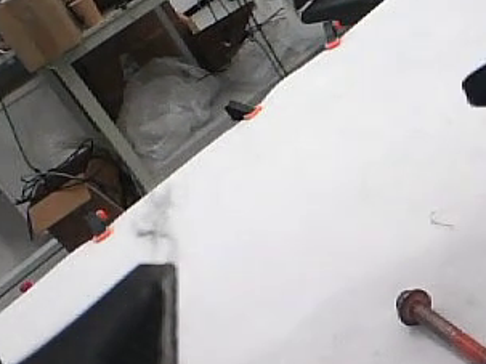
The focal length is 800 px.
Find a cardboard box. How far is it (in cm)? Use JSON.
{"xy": [34, 21], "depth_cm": 246.5}
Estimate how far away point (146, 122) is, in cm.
289.9
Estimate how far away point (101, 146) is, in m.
2.896
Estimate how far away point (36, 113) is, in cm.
311.2
